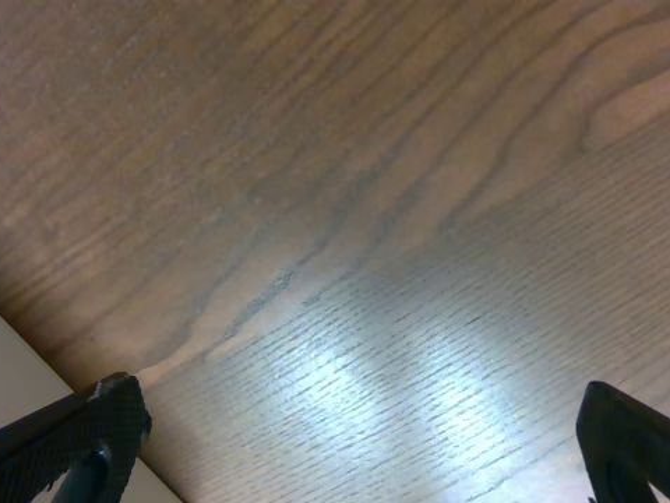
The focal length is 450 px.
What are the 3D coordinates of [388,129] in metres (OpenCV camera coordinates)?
(0.025, -0.057, 0.210)

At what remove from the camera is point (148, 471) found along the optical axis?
278 millimetres

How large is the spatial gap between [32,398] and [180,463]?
93 mm

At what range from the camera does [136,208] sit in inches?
8.96

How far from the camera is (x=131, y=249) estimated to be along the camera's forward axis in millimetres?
235

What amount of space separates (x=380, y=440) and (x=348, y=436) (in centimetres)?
1.9

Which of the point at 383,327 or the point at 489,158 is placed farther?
the point at 383,327

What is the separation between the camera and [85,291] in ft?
0.798

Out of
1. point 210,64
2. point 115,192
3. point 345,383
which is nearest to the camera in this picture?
point 210,64

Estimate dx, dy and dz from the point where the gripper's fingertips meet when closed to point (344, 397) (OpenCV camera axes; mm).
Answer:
(1, 49, 165)

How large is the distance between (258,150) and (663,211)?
20.1 centimetres

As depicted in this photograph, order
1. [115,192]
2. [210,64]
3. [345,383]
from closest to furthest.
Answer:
[210,64]
[115,192]
[345,383]

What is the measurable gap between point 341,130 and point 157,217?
3.98 inches

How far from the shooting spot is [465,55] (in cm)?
19.8

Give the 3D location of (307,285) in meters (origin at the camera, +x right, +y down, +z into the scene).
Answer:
(-0.014, 0.018, 0.238)

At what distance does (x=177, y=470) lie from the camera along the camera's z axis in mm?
281

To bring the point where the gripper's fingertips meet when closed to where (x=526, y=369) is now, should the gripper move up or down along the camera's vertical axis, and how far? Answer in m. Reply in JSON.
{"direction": "down", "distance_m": 0.032}

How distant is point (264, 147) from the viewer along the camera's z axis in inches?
8.47

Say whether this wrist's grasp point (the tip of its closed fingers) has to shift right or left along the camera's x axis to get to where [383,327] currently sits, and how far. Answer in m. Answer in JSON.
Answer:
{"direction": "right", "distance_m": 0.022}

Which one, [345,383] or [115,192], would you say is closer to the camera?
[115,192]

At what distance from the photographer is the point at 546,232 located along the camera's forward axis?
0.730 ft

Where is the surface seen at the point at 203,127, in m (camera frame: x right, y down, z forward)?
(-0.061, -0.058, 0.213)

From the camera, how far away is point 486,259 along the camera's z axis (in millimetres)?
228

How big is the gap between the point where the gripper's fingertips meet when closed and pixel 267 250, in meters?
0.146

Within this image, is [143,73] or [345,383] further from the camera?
[345,383]

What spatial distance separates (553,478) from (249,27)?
11.96 inches

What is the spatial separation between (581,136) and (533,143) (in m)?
0.022
